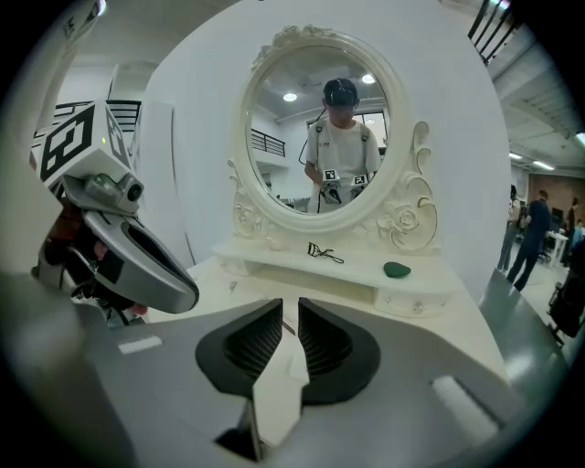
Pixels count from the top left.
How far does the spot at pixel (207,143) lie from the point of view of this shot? That's 22.8 in.
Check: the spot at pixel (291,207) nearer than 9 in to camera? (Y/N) N
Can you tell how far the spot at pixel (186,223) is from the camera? It's about 36.4 in away.
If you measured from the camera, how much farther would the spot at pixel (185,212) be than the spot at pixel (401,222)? The spot at pixel (185,212) is farther by 24.4 in.
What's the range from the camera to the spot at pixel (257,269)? Estimated at 19.0 in.
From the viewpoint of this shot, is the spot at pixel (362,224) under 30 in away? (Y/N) Y
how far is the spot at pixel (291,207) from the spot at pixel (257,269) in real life It's about 9.8 in.
